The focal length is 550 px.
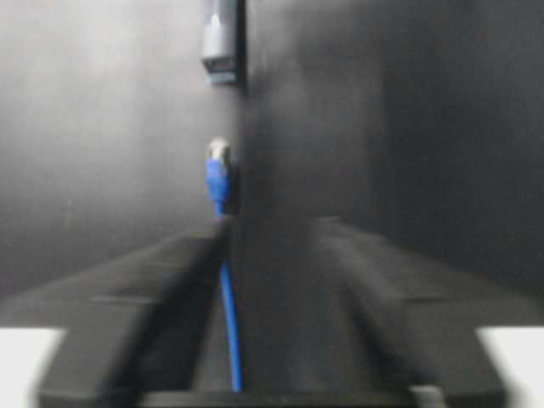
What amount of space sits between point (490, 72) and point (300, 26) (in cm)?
12.4

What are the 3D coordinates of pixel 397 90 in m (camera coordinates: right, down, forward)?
(0.081, -0.076, 0.347)

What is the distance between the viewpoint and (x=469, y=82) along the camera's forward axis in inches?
13.64

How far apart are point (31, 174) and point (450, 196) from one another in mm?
255

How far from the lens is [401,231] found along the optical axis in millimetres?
322

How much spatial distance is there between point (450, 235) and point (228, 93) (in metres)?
0.161

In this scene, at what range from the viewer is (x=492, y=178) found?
329 millimetres

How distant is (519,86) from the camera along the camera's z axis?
1.130ft

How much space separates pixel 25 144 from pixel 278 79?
164 mm

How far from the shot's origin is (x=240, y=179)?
33.5 centimetres

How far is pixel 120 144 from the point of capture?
1.131ft

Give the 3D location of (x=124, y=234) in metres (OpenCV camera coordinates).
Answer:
(-0.085, 0.013, 0.328)

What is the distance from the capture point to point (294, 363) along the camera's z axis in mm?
303

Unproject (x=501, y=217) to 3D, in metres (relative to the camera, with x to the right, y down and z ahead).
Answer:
(0.136, 0.003, 0.322)

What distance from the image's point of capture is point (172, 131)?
346 mm

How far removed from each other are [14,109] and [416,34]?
263 millimetres

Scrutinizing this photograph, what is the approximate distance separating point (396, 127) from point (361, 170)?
3.6 cm

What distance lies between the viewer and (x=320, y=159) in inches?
13.24
